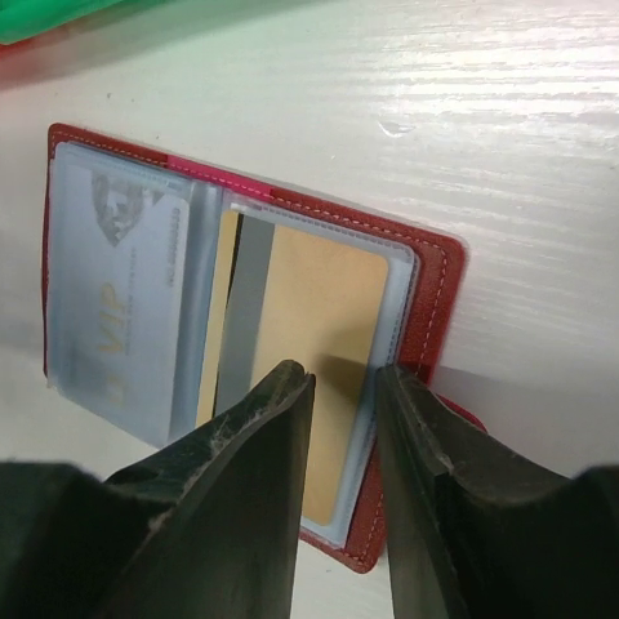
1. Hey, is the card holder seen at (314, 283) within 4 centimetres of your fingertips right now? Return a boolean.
True
